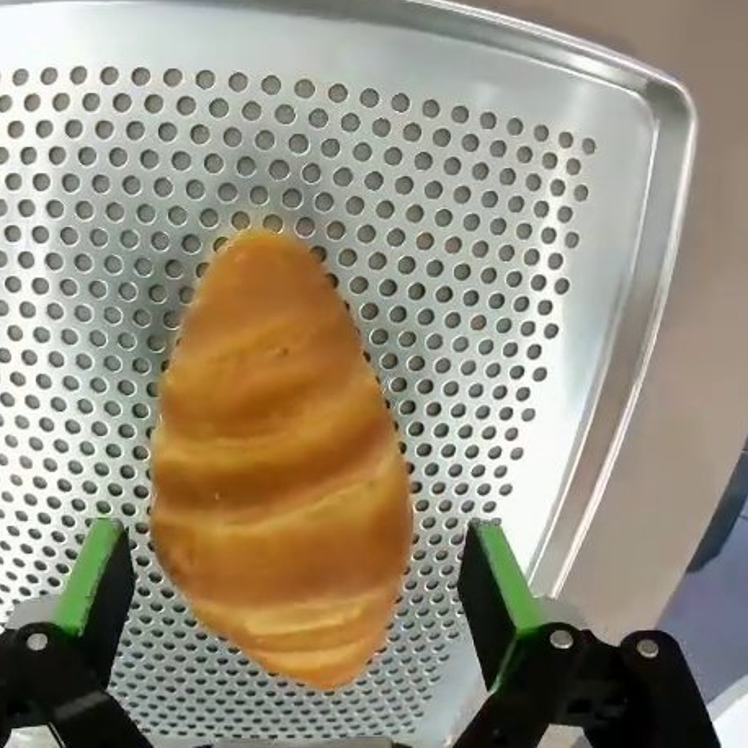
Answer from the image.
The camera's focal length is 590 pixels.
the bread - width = 63 millimeters.
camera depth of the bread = 128 millimeters.
